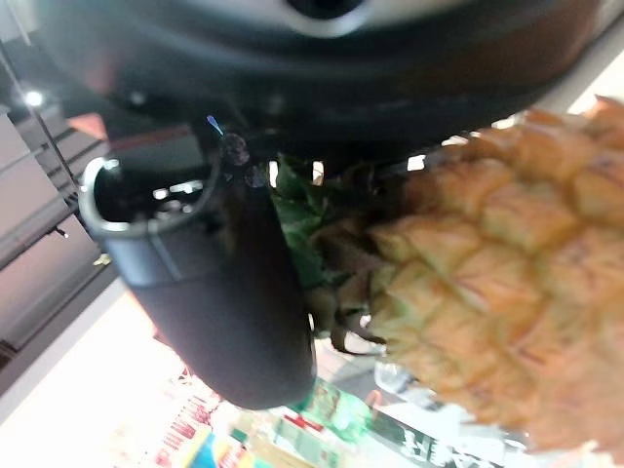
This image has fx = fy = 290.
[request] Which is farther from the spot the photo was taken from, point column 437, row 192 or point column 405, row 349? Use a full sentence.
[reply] Of the two, point column 437, row 192 and point column 405, row 349, the farther is point column 405, row 349.
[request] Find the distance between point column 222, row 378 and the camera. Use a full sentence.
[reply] From the viewpoint of this photo, point column 222, row 378 is 7.9 cm away.
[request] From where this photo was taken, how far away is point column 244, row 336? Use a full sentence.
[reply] The scene depth at point column 244, row 336 is 7.1 cm.
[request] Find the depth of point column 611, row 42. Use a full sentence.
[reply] The z-distance from the camera to point column 611, row 42 is 29.9 cm.
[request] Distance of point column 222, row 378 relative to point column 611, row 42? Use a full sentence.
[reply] Measured point to point, point column 611, row 42 and point column 222, row 378 are 47.7 cm apart.
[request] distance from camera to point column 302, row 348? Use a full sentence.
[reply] The z-distance from the camera to point column 302, row 348 is 8.5 cm.
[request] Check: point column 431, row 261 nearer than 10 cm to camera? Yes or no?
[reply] yes
